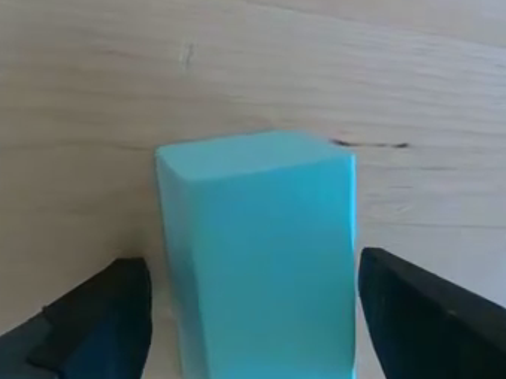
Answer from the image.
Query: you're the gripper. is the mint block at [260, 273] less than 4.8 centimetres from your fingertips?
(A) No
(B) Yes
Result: B
